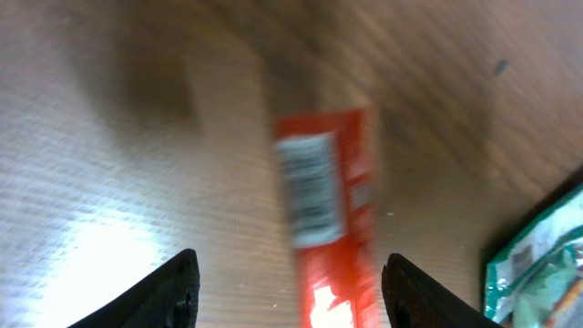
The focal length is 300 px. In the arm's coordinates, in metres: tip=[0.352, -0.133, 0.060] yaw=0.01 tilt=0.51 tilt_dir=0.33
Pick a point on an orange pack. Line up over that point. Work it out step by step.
Orange pack: pixel (324, 159)
Where the gripper would land: (228, 192)
Offset right in the image: about 0.058 m
Offset up in the image: about 0.010 m
Image right, in the arm's axes = (cos(yaw), sin(yaw)) = (cos(0.01), sin(0.01)) = (1.000, 0.010)
Image up, in the arm's axes = (-sin(yaw), cos(yaw)) = (-0.010, 1.000)
Move = offset right * image right + offset up * image up = 0.058 * (1.000, 0.010) + 0.010 * (-0.010, 1.000) = (0.058, 0.011) m
New position = tip + move = (0.352, -0.133) + (0.058, 0.011) = (0.410, -0.122) m
Length of the move = sqrt(0.058^2 + 0.011^2) = 0.059 m
Already lined up (within 0.02 m)? 0.059 >= 0.02, so no
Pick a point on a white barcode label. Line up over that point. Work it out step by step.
White barcode label: pixel (306, 151)
Where the gripper would land: (228, 192)
Offset right in the image: about 0.046 m
Offset up in the image: about 0.018 m
Image right, in the arm's axes = (cos(yaw), sin(yaw)) = (cos(0.01), sin(0.01)) = (1.000, 0.010)
Image up, in the arm's axes = (-sin(yaw), cos(yaw)) = (-0.010, 1.000)
Move = offset right * image right + offset up * image up = 0.046 * (1.000, 0.010) + 0.018 * (-0.010, 1.000) = (0.046, 0.018) m
New position = tip + move = (0.352, -0.133) + (0.046, 0.018) = (0.398, -0.115) m
Length of the move = sqrt(0.046^2 + 0.018^2) = 0.049 m
Already lined up (within 0.02 m)? 0.049 >= 0.02, so no
